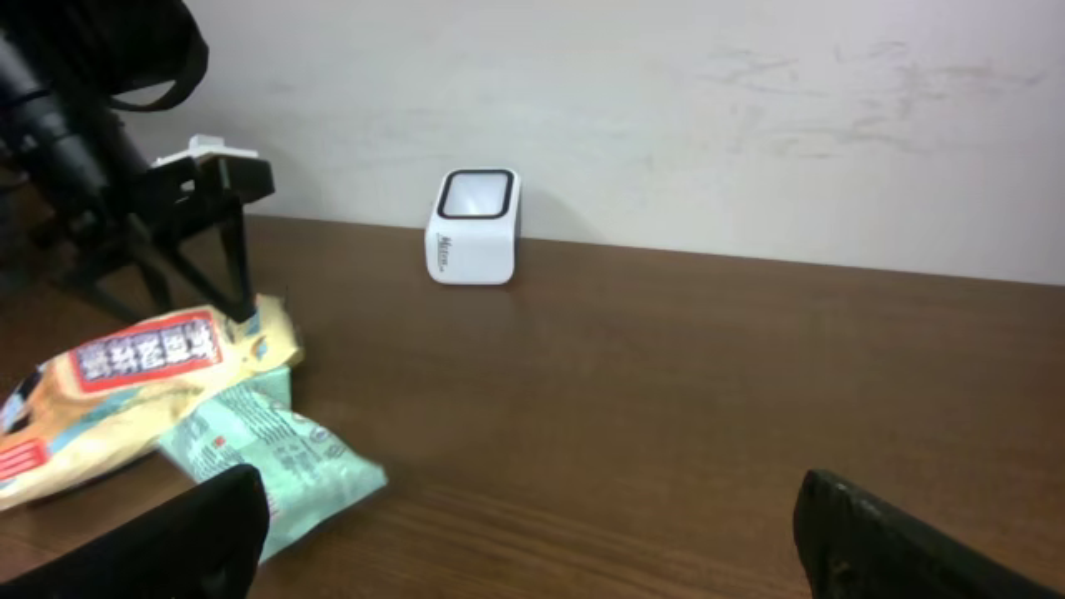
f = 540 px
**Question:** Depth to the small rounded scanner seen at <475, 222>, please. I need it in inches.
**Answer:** 21.1 in.

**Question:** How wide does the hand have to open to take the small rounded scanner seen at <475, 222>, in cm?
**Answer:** 9.0 cm.

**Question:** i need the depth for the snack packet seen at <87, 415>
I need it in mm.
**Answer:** 330 mm.

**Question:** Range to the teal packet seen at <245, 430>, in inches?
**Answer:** 12.0 in.

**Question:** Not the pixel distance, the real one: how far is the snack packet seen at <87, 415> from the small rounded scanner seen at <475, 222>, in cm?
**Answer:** 33.6 cm.

